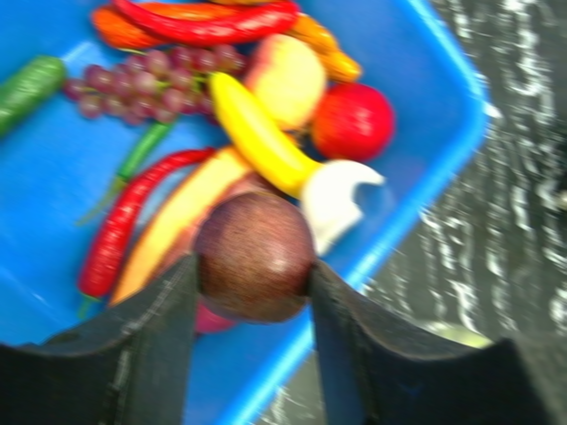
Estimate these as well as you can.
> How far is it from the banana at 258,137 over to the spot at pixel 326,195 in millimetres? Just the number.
71
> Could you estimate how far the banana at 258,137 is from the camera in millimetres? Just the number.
306
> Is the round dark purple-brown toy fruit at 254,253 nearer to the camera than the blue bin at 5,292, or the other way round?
round dark purple-brown toy fruit
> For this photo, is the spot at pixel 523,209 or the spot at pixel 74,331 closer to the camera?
spot at pixel 74,331
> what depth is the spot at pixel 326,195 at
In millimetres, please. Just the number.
304
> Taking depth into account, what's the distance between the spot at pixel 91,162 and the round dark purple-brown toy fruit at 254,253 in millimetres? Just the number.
237
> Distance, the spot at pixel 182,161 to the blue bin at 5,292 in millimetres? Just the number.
169
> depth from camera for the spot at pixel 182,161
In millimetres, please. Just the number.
323
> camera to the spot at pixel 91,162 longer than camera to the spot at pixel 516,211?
No
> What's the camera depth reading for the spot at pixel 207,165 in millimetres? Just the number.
319
